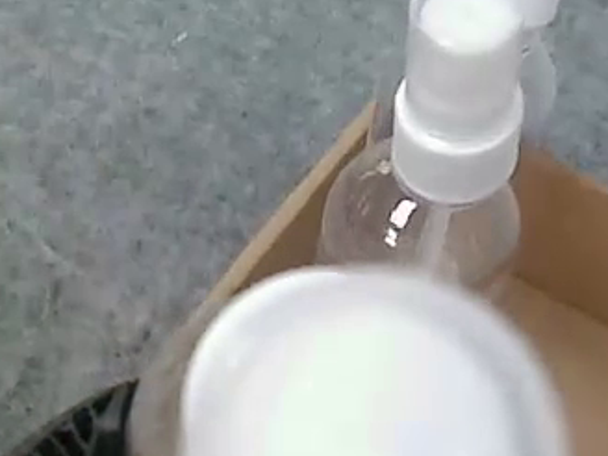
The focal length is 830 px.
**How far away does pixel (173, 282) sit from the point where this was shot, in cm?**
About 26.4 centimetres.

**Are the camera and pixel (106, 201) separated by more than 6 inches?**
yes

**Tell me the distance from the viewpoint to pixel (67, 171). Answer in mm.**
I'd estimate 285 millimetres.

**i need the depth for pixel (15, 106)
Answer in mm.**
Approximately 300 millimetres.

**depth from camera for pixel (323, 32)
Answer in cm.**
34.0 centimetres or so.

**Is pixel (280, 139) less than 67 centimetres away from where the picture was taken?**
yes

